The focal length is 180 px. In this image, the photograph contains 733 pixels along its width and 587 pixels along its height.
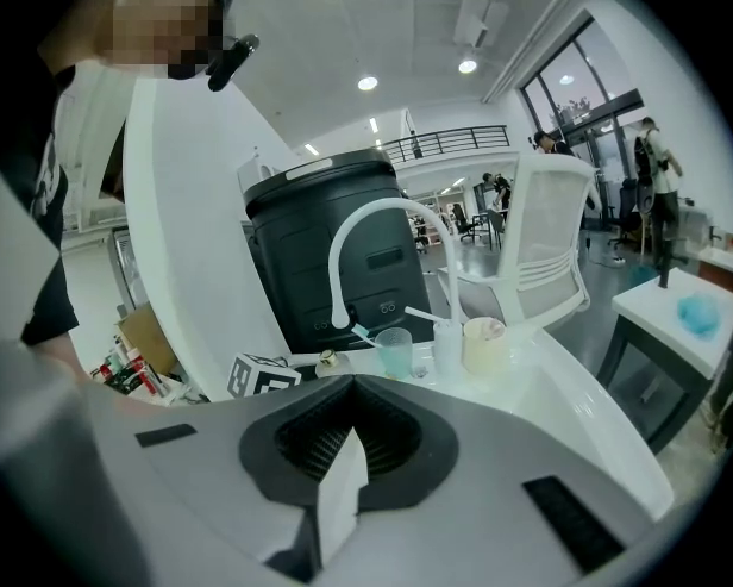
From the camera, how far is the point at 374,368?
0.411 metres

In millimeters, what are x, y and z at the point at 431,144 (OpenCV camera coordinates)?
(1912, -4268, 4141)

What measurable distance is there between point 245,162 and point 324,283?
1.923 metres

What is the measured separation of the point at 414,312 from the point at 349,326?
1.033ft

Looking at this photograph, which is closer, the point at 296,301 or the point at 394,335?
the point at 394,335

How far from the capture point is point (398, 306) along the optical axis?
0.590 meters

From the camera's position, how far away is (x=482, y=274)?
97.16 inches

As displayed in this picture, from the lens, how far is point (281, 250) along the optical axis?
20.30 inches

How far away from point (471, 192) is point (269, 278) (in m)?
6.442

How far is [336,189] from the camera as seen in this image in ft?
1.564

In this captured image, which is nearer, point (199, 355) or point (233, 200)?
point (199, 355)

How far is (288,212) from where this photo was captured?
1.582 ft

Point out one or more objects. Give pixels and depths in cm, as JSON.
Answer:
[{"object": "bottle", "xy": [326, 362], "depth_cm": 31.4}, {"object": "faucet", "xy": [336, 276], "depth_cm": 26.7}, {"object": "cream cup", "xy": [486, 342], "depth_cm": 28.6}, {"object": "teal cup", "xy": [394, 347], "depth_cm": 35.9}]

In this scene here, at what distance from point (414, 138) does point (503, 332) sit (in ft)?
20.083

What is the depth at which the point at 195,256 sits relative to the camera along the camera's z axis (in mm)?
299

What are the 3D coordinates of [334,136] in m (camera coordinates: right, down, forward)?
(-0.900, -4.700, 4.282)

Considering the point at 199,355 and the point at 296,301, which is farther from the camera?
the point at 296,301

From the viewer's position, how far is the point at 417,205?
24.7 centimetres
